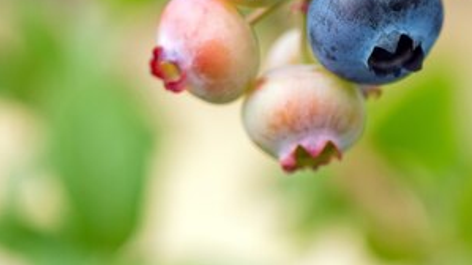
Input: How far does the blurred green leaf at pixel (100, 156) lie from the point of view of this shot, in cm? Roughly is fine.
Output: Roughly 31 cm from the viewpoint.
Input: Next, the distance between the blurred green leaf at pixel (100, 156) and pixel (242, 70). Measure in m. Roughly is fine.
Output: 0.13 m or so.
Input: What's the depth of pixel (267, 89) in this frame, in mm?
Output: 193 mm.
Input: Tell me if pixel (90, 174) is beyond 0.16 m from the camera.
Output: yes
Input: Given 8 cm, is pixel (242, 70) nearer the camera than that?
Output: no
